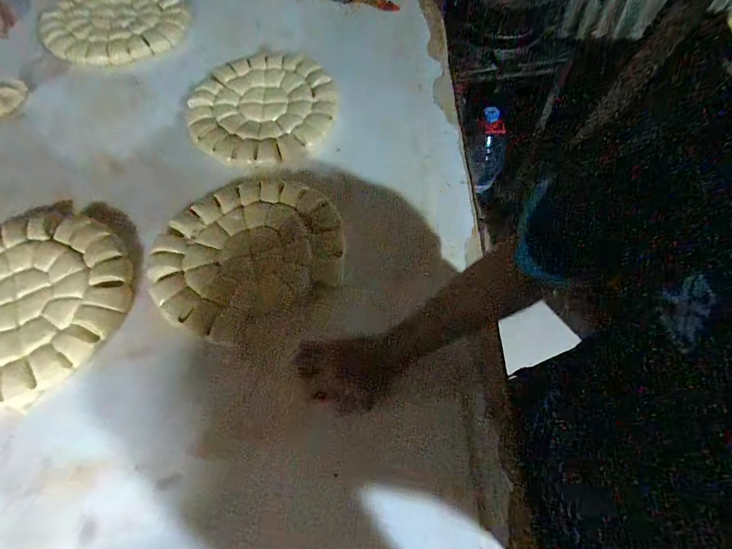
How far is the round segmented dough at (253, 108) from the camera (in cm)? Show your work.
Opposite edges: (185, 103), (338, 102)
Real size ~ 28.0 cm
Apparent size = sqrt((338 - 185)**2 + (103 - 102)**2) = 153 px
Focal length ~ 370 px
Depth = focal length * real size / apparent size = 370 * 28.0 / 153 = 67.7 cm
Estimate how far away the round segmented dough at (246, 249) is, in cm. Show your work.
Opposite edges: (154, 303), (336, 207)
Real size ~ 31.1 cm
Apparent size = sqrt((336 - 154)**2 + (303 - 207)**2) = 206 px
Depth = focal length * real size / apparent size = 370 * 31.1 / 206 = 55.9 cm
